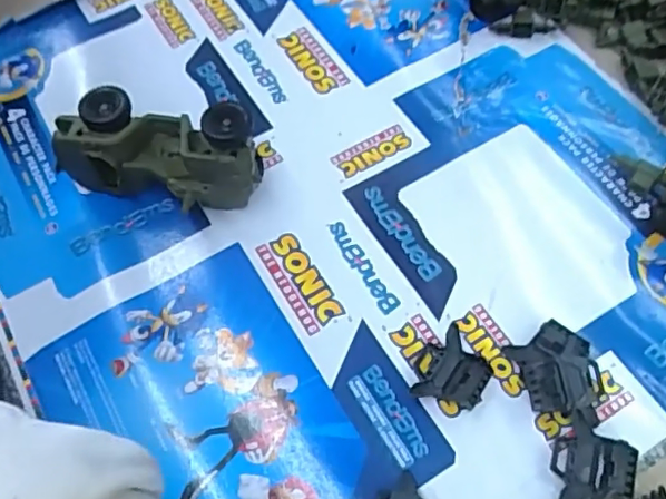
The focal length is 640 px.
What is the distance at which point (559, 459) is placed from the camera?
0.47m

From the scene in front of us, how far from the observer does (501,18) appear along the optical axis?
0.69 m

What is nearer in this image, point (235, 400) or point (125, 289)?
point (235, 400)

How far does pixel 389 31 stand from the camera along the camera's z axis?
2.291 feet

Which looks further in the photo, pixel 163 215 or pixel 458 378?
pixel 163 215

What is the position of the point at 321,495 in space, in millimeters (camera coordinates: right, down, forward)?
(-9, 182, 472)

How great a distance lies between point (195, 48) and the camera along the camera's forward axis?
0.70 metres

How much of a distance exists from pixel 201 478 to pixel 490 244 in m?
0.31

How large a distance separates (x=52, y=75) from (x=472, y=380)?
21.09 inches

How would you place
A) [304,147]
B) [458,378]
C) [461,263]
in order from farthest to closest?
[304,147]
[461,263]
[458,378]

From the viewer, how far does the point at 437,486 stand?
0.47m

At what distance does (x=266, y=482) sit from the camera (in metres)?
0.48

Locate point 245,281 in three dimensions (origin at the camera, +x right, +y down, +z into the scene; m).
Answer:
(-0.077, 0.028, 0.561)

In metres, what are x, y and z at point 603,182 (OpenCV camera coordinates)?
(0.250, -0.062, 0.591)

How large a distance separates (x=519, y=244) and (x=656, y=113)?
0.20 meters

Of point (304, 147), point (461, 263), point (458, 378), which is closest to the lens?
point (458, 378)

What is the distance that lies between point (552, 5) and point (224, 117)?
377mm

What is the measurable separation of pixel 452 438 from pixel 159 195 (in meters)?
0.34

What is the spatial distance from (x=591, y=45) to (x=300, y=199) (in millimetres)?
350

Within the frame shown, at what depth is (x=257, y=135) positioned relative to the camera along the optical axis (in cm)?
63.6

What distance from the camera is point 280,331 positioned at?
21.14 inches

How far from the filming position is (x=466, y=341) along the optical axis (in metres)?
0.52
